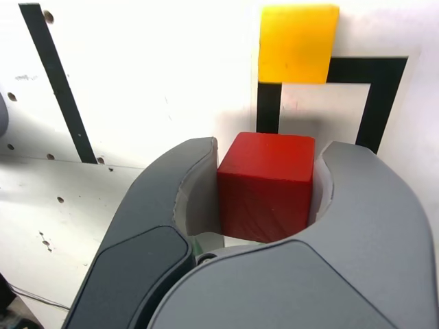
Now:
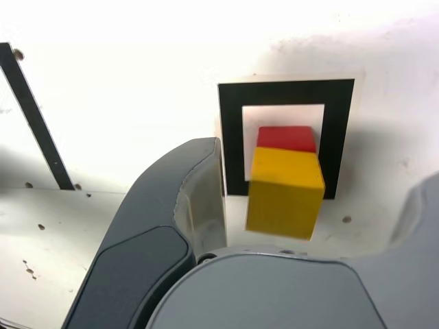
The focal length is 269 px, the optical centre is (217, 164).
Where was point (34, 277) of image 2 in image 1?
[50, 250]
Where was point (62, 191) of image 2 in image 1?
[84, 164]
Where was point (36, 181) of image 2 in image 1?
[58, 153]
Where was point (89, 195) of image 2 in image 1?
[111, 170]
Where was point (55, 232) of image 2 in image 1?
[73, 206]
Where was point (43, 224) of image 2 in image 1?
[62, 197]
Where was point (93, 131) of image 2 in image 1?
[121, 102]
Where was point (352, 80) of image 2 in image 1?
[405, 58]
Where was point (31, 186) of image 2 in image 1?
[53, 158]
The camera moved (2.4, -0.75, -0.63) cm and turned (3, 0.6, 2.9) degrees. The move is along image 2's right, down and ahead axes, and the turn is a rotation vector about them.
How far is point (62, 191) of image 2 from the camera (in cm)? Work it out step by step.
Same point in image 1: (84, 164)
Lens distortion: small
Without the rotation = (84, 164) rotated by (-3, -0.6, -2.9) degrees = (81, 185)
Shift in x = 81 − 62 = 19 px
Pixels from centre = 81 − 217 = -136 px
Depth = (focal length × move right − pixels from centre × move ahead) / shift = (269 × 2.4 − (-136) × (-0.63)) / 19 = (645.6 − 85.68) / 19 = 559.92 / 19 = 29.5 cm
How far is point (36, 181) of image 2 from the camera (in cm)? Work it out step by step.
Same point in image 1: (58, 153)
Lens distortion: small
Without the rotation = (58, 153) rotated by (-3, -0.6, -2.9) degrees = (54, 175)
Shift in x = 54 − 36 = 18 px
Pixels from centre = 54 − 217 = -163 px
Depth = (focal length × move right − pixels from centre × move ahead) / shift = (269 × 2.4 − (-163) × (-0.63)) / 18 = (645.6 − 102.69) / 18 = 542.91 / 18 = 30.2 cm
